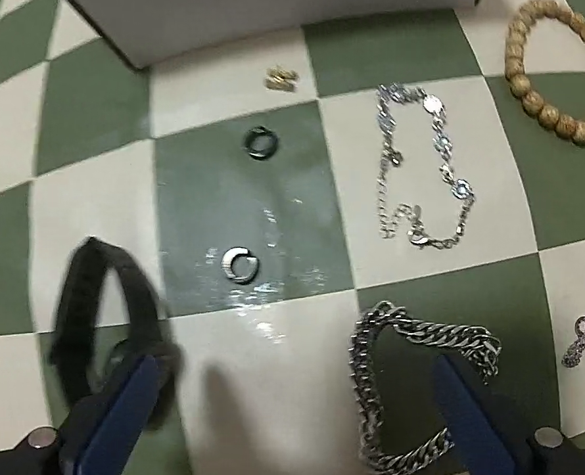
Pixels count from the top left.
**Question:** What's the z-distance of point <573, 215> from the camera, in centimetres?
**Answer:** ~14.0 cm

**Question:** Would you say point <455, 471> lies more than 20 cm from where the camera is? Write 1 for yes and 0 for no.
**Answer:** 0

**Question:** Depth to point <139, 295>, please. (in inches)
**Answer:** ~5.8 in

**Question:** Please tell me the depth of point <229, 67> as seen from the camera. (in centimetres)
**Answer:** ~17.5 cm

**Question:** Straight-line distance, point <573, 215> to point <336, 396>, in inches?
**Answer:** ~4.9 in

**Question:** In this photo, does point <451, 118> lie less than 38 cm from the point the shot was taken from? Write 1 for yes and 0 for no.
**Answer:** 1

